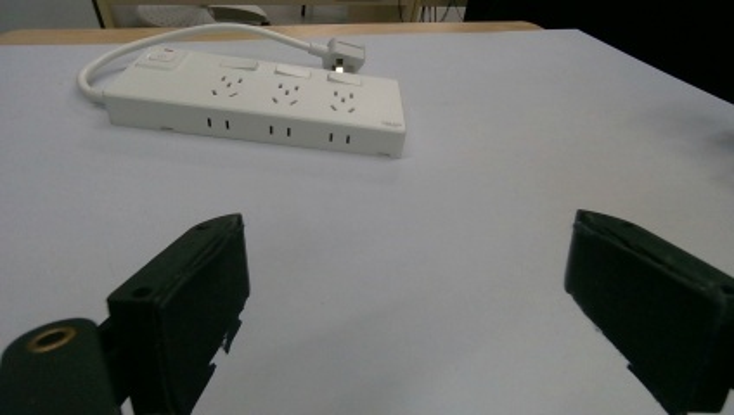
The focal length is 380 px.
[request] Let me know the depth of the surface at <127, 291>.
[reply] Around 6.1 centimeters
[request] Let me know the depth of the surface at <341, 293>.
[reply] Around 19.8 centimeters
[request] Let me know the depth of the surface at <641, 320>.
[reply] Around 7.3 centimeters
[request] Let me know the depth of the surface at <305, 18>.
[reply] Around 229.4 centimeters
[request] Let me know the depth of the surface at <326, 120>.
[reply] Around 27.3 centimeters
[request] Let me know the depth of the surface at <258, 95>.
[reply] Around 28.3 centimeters
